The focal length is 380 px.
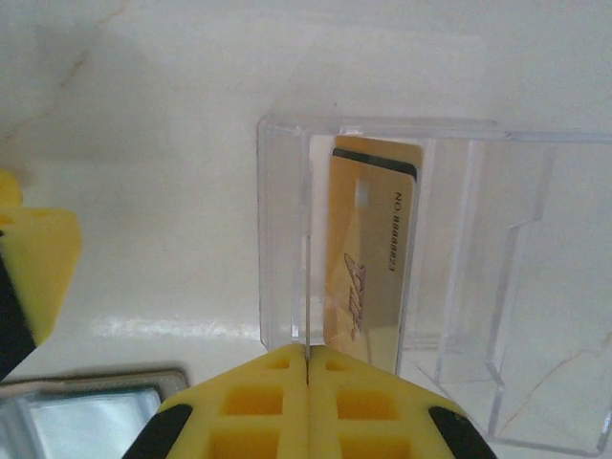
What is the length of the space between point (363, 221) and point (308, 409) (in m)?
0.077

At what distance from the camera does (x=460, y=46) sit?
0.143m

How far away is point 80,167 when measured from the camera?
15.5 centimetres

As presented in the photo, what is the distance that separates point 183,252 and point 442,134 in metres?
0.121

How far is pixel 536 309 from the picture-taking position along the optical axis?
0.580 feet

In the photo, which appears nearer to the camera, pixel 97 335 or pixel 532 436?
pixel 97 335

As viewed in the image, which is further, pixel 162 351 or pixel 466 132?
pixel 162 351

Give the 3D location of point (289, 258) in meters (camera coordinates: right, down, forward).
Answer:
(-0.007, 0.013, 0.167)

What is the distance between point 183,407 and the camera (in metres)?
0.063

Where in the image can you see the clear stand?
[277, 239]

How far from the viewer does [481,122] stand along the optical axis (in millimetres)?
151

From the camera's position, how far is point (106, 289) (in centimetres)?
17.2

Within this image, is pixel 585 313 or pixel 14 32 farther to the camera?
pixel 585 313

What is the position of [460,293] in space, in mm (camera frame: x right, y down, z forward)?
(73, 30, 174)

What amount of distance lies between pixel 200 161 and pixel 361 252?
0.076m

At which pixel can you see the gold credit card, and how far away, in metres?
(368, 258), 0.128 metres

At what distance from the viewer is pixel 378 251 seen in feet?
0.402

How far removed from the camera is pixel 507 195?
16.0 cm

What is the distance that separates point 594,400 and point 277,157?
20.3 cm
